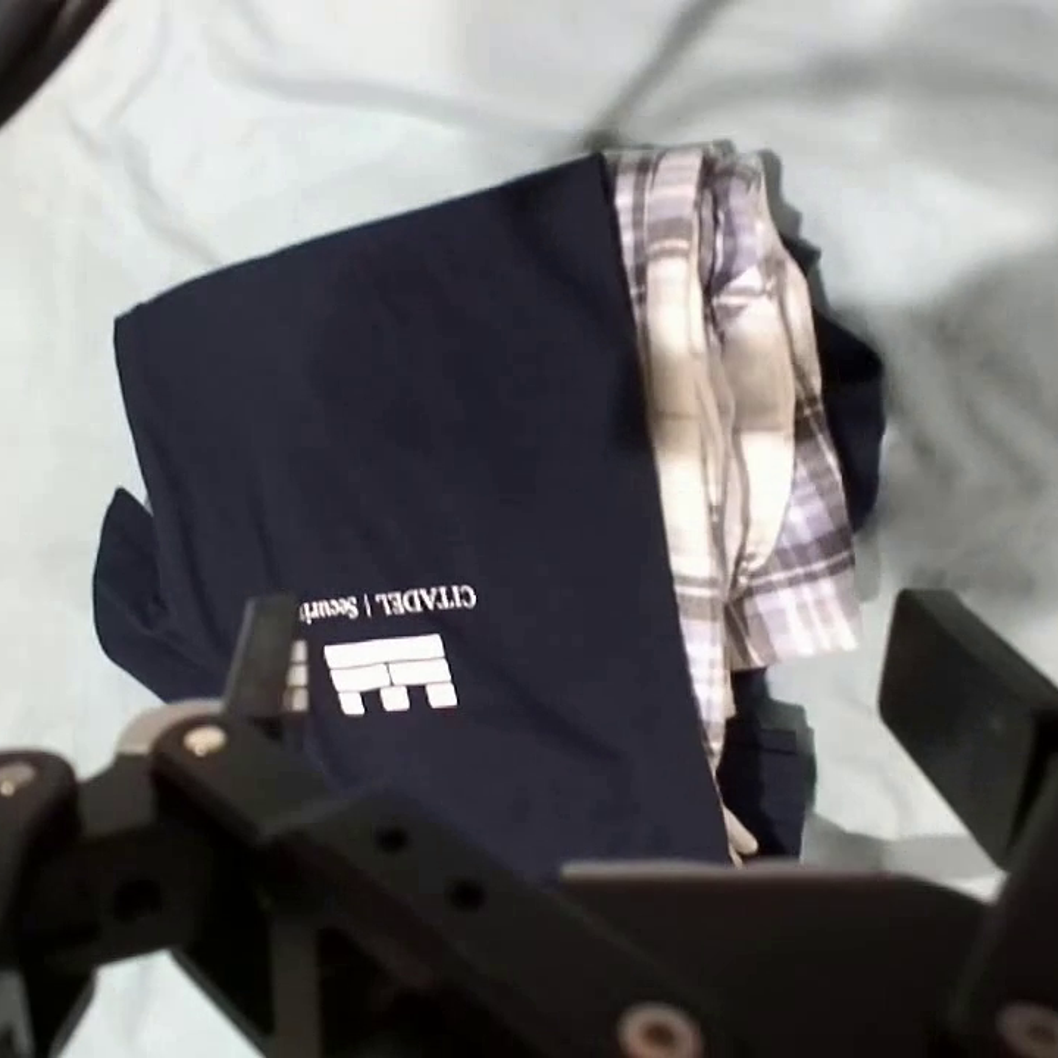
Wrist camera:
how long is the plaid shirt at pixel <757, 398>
177 millimetres
